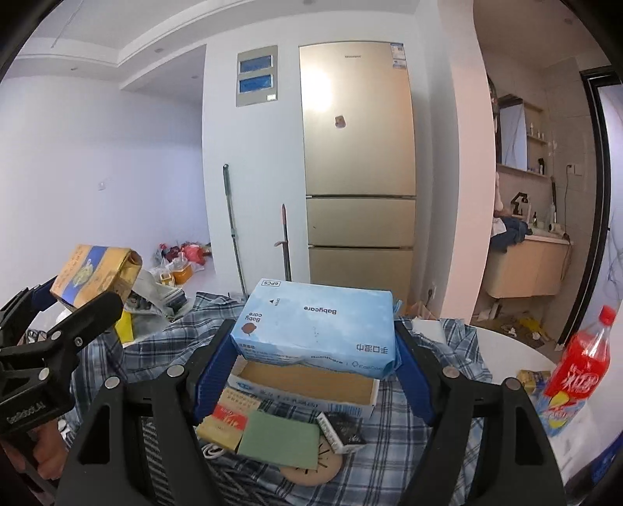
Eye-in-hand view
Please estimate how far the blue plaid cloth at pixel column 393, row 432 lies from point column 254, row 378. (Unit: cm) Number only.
24.7
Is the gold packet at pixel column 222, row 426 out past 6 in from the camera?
Yes.
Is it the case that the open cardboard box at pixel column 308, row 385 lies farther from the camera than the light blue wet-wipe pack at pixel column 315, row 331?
Yes.
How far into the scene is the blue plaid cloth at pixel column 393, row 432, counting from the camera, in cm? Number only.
26.0
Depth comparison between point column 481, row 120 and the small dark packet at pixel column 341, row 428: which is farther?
point column 481, row 120
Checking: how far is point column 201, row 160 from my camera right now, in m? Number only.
3.274
